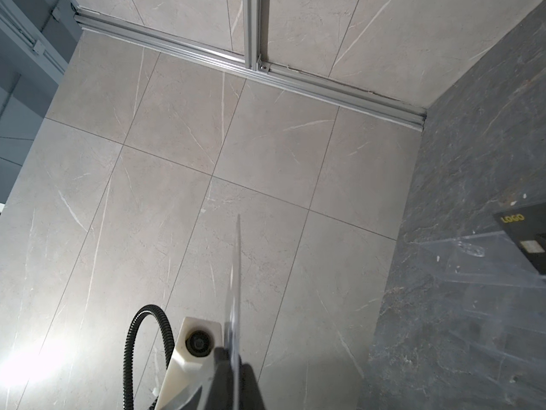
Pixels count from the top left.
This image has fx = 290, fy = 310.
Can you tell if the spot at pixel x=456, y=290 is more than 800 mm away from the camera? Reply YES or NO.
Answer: NO
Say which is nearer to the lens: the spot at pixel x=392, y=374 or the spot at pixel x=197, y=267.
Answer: The spot at pixel x=392, y=374
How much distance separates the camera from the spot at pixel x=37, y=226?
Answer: Approximately 648 mm
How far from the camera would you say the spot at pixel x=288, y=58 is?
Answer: Approximately 719 mm
